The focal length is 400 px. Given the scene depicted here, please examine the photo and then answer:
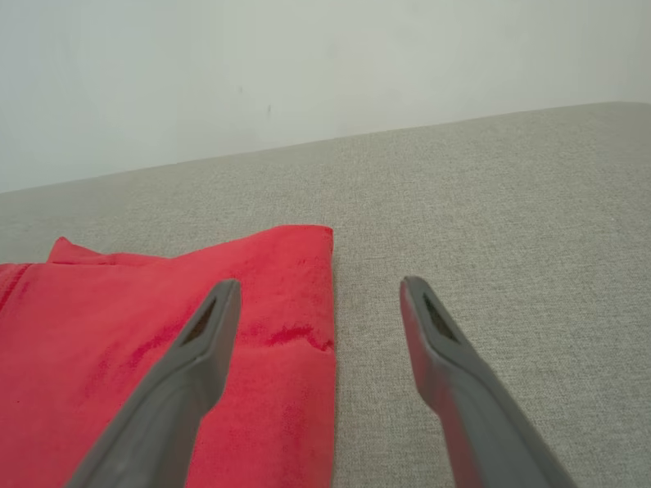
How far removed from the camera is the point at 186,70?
593 millimetres

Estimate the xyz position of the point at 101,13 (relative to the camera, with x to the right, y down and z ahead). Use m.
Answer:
(-0.298, -0.307, 0.560)

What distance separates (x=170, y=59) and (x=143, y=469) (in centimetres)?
63.1

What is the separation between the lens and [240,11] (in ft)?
1.800

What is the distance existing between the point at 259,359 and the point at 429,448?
0.279 ft

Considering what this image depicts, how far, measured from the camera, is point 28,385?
19.0cm

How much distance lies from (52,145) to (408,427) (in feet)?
2.402

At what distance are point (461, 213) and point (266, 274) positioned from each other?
146 millimetres

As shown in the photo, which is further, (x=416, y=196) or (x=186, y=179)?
(x=186, y=179)

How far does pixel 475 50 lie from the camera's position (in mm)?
551

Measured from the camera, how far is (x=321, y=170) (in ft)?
1.230

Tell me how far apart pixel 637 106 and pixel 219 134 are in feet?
1.769

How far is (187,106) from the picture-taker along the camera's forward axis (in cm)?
62.0

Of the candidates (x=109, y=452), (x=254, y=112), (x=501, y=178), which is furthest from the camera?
(x=254, y=112)

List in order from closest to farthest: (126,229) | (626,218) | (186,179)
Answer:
(626,218), (126,229), (186,179)

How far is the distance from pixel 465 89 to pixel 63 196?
526 millimetres

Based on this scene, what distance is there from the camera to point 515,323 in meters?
0.201

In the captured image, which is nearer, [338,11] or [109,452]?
[109,452]

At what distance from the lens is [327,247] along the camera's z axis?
9.17 inches

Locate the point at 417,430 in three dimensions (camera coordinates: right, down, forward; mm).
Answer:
(41, 82, 170)

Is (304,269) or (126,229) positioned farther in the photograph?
(126,229)

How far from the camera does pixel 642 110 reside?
0.410 metres

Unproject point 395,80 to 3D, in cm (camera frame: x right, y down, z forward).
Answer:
(9.8, -22.8, 58.1)
